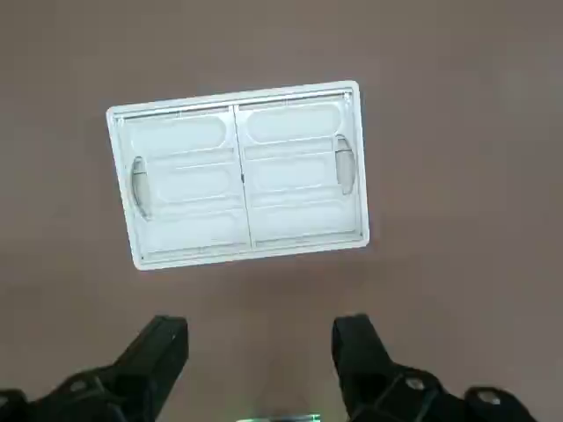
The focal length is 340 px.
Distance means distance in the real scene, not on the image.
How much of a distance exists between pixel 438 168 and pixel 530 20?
287 mm

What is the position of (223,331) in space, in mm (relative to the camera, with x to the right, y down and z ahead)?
(-118, 228, 665)

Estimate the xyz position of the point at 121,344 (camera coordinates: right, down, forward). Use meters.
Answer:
(-0.320, 0.256, 0.666)

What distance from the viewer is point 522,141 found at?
0.610 meters

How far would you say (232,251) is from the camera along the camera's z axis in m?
0.607

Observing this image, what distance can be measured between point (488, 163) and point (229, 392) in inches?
26.33

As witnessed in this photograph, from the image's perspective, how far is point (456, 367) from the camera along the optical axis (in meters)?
0.685

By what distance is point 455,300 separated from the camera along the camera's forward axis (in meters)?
0.663

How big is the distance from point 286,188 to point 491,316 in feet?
1.583

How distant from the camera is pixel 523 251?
2.125ft

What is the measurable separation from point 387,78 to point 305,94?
150mm

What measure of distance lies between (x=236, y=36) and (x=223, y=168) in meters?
0.226

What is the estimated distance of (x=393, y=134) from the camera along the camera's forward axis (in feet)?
1.988

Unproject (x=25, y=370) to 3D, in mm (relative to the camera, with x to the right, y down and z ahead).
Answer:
(-514, 309, 670)

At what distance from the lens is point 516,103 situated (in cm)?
59.9

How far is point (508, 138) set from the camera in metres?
0.609

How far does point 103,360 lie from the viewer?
672 mm

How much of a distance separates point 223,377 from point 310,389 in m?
0.176
